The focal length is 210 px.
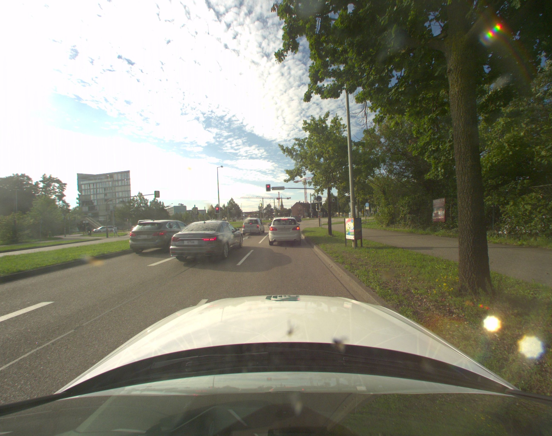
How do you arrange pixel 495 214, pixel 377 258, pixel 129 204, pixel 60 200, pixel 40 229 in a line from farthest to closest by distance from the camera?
pixel 129 204
pixel 60 200
pixel 40 229
pixel 495 214
pixel 377 258

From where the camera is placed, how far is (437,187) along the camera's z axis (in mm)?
12071

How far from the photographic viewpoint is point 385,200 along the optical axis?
1587cm

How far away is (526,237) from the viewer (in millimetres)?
6743

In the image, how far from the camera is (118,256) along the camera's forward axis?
9263mm

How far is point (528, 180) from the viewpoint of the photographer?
7.53m

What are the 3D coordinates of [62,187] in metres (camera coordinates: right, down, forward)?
(-58.45, -7.76, 55.66)

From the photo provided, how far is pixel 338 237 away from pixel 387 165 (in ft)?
17.0

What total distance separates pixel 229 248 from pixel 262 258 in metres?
1.55

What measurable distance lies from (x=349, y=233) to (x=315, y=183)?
4.76 m

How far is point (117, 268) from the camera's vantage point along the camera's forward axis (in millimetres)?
6825

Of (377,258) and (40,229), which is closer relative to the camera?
(377,258)

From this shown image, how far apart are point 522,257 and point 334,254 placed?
15.2ft

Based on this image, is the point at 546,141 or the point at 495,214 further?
the point at 495,214

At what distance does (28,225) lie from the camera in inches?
1084

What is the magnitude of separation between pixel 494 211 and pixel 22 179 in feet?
284

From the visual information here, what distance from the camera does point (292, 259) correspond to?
742 cm

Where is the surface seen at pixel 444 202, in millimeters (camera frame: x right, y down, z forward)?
(8272, -723, 10379)

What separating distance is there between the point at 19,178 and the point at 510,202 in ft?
282

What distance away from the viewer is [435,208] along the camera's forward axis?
36.1 feet

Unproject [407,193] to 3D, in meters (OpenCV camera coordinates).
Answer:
(9.16, -1.66, 14.79)

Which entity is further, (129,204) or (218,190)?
(129,204)

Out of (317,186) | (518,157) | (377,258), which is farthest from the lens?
(317,186)
